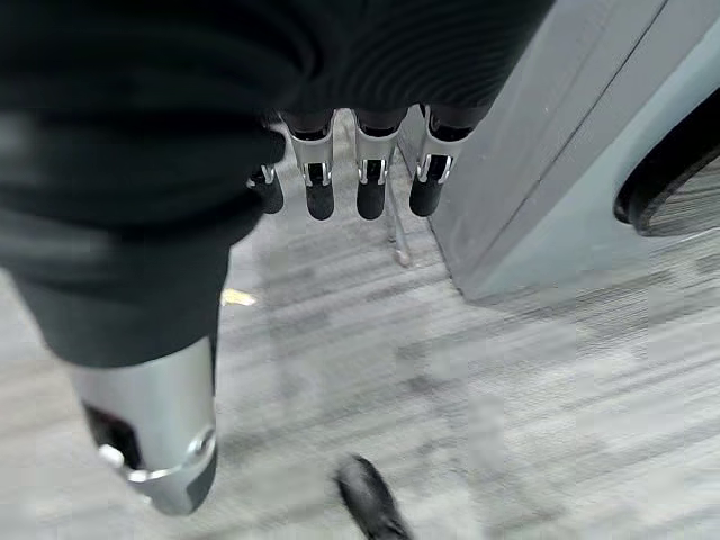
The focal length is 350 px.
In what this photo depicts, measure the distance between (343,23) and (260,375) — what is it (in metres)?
0.651

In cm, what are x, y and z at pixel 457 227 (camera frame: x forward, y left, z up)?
(63.0, -20.8, 10.6)

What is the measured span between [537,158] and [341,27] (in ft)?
1.246

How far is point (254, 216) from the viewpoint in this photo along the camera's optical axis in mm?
74

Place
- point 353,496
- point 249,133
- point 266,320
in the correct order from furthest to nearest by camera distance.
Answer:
1. point 266,320
2. point 353,496
3. point 249,133

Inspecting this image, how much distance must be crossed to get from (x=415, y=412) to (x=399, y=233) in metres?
0.352

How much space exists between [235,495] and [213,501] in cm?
3.8

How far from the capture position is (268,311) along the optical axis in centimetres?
70.3

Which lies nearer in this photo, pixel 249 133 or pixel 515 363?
pixel 249 133

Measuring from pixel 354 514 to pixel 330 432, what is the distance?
0.126 m

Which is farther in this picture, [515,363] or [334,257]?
[334,257]

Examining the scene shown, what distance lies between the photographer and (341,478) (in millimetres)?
587

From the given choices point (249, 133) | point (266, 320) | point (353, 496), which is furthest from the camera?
point (266, 320)

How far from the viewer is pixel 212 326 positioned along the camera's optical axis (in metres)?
0.077

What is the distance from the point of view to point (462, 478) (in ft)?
1.879

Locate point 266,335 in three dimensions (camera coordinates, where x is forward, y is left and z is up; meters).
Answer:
(0.686, 0.145, -0.094)

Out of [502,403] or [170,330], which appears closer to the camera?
[170,330]

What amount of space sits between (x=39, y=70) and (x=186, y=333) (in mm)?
45

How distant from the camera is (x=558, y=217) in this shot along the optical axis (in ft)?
1.371

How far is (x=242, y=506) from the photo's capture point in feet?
1.925

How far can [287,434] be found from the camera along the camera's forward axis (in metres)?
0.619

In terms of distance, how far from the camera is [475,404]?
1.998 feet

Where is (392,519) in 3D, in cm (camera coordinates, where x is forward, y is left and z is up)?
(53.6, -7.8, -35.0)
